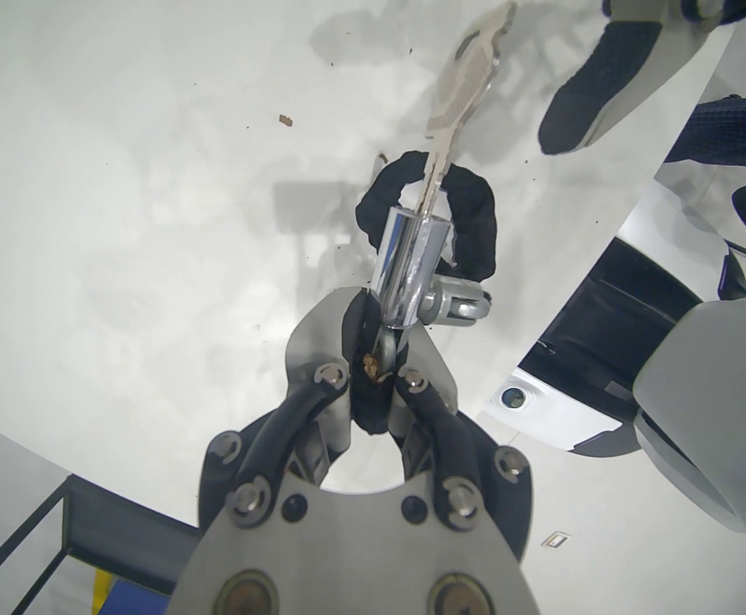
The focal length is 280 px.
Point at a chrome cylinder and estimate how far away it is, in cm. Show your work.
Location: (412, 242)
Opposite edges: (391, 327), (420, 216)
Size in the image = √((420 − 391)² + (327 − 216)²) = 115 px
Actual size ≈ 3.5 cm
Depth = focal length × actual size ÷ size in the image = 280 × 3.5 ÷ 115 = 8.5 cm
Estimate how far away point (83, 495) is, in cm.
66.5
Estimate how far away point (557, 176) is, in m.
0.22
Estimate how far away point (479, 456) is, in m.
0.07
